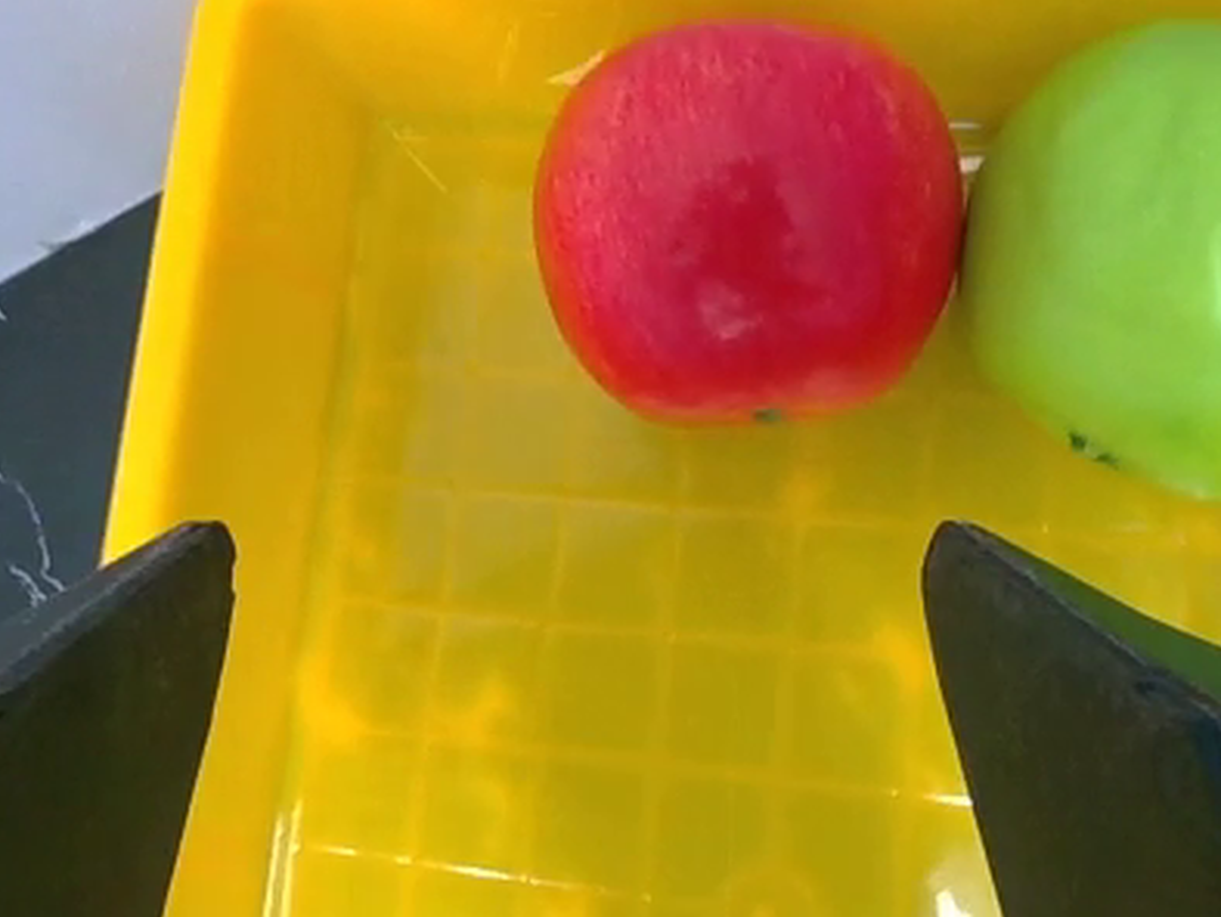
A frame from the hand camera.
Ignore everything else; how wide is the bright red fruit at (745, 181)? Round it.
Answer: Approximately 7 centimetres
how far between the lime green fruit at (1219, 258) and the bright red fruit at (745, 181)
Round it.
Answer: Approximately 7 centimetres
